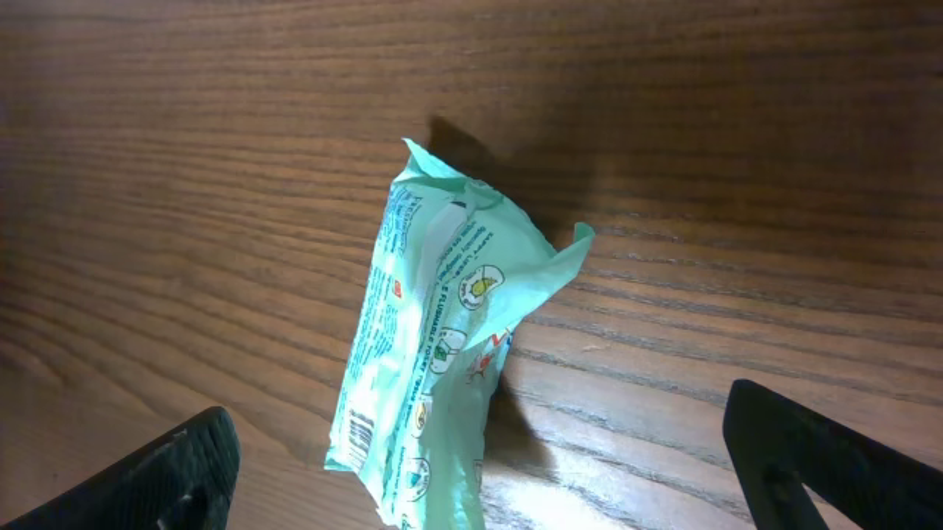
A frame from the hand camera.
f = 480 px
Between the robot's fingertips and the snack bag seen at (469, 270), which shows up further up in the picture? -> the snack bag seen at (469, 270)
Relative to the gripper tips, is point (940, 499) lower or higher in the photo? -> lower
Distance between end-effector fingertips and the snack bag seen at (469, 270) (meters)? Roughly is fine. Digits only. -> 0.05
